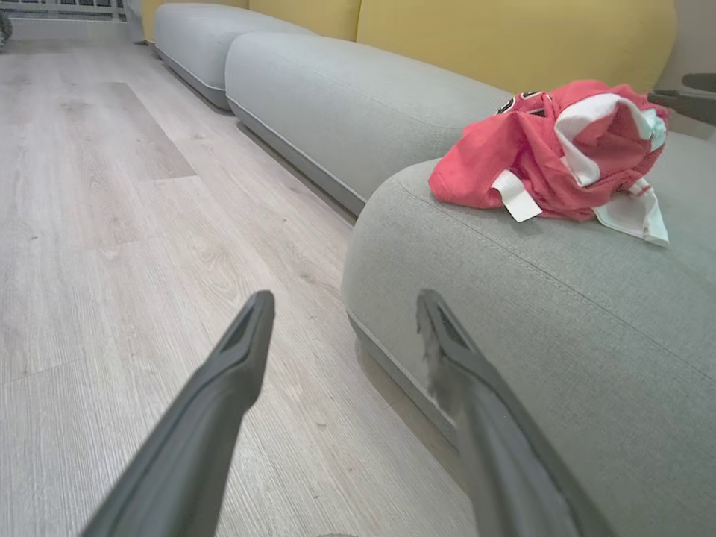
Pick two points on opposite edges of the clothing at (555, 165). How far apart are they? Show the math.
Real span ≈ 14.9 cm
Edges: (547, 217), (569, 82)
Span in pixels = √((569 − 547)² + (217 − 82)²) = 137 px
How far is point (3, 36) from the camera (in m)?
2.193
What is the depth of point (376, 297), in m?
0.520
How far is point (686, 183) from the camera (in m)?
0.566
